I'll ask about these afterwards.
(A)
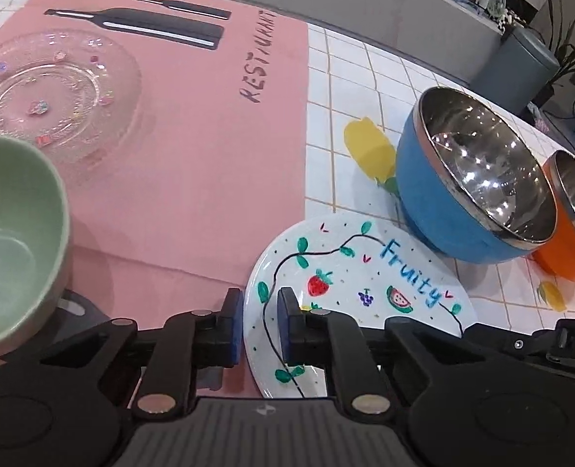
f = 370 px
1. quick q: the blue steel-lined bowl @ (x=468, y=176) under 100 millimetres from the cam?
nope
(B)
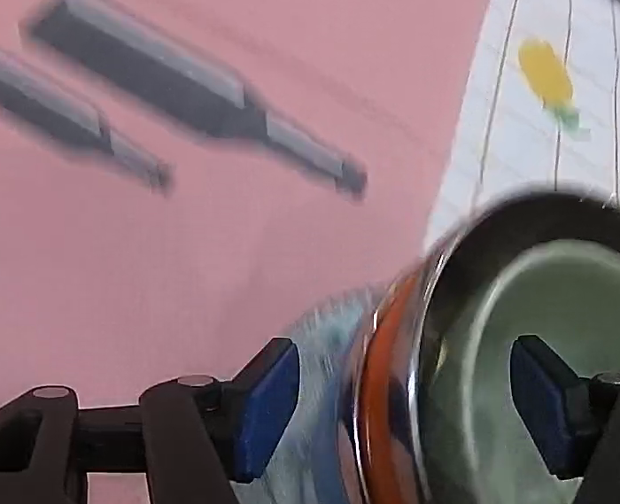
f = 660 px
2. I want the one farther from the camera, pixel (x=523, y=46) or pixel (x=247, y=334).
pixel (x=523, y=46)
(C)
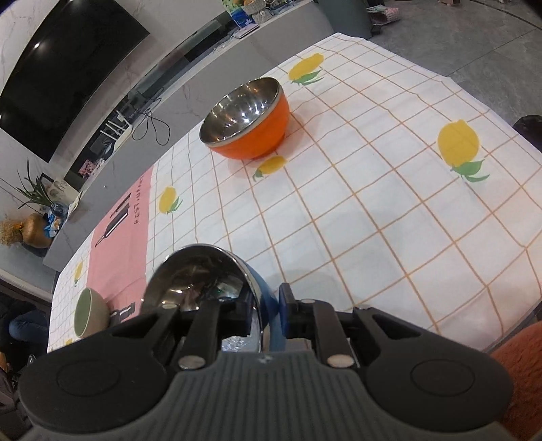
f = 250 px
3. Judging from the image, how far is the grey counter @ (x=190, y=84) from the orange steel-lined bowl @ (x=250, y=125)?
1268 millimetres
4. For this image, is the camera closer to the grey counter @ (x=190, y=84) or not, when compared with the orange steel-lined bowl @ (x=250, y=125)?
nope
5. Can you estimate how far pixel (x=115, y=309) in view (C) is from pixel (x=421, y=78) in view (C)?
610 millimetres
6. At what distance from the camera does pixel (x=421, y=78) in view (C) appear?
252 millimetres
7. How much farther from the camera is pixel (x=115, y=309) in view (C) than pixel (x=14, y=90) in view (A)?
196 millimetres
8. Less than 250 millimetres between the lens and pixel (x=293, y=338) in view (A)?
yep
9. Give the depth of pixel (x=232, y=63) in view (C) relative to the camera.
1206 millimetres
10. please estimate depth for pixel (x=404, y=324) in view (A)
96 millimetres
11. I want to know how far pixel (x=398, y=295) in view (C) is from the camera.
175 millimetres
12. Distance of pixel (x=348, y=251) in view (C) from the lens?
215 millimetres
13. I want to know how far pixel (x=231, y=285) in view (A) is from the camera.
180 millimetres
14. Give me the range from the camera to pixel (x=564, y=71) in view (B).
415 millimetres
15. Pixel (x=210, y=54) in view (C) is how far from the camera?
1269 millimetres
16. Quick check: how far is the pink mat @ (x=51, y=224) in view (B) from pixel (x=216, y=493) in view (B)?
181 millimetres
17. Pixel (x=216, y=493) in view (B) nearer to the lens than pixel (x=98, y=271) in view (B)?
yep
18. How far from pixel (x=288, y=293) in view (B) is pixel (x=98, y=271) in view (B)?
73 millimetres
